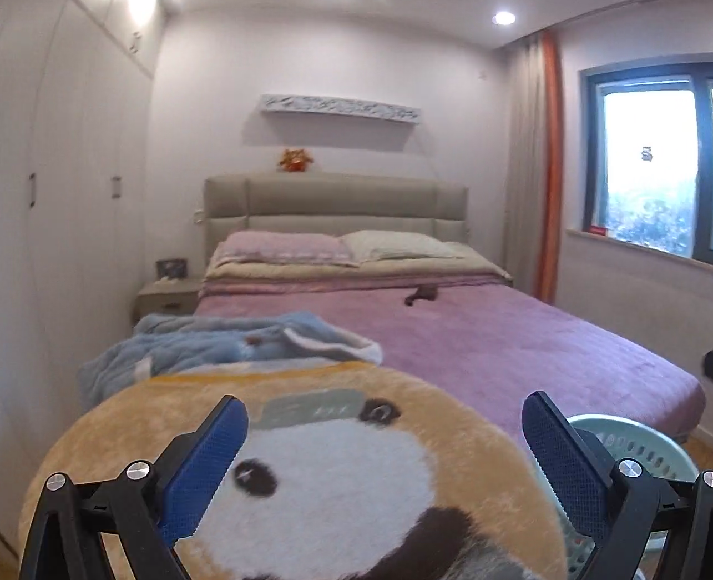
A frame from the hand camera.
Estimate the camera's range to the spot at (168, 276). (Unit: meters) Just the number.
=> 2.17
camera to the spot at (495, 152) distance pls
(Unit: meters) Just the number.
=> 2.60
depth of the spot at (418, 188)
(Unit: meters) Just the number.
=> 2.36
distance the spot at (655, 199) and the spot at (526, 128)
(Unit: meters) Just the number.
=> 1.19
